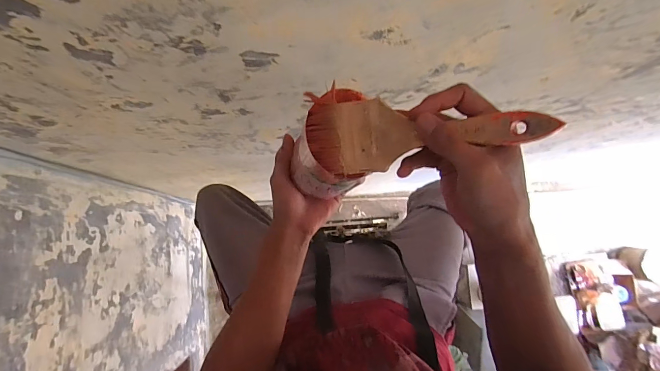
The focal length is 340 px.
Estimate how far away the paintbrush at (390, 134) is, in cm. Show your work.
Opposite edges: (304, 93), (561, 128)
True span across the view ≈ 21.1 cm
Apparent span = √((561 − 304)² + (128 − 93)²) = 259 px
Distance = focal length × true span ÷ apparent span = 340 × 21.1 ÷ 259 = 27.7 cm
